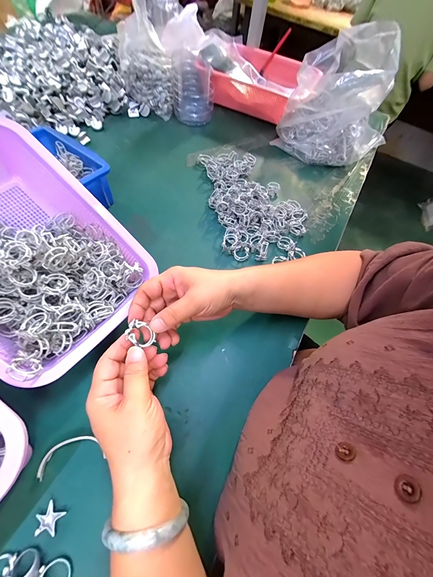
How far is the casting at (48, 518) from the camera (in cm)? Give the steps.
Endpoints: (53, 500), (34, 536)
Real size: about 3.8 cm
Apparent size = sqrt((53 - 34)^2 + (536 - 500)^2) = 41 px
Focal length: about 240 px
Distance = focal length * real size / apparent size = 240 * 3.8 / 41 = 22.2 cm
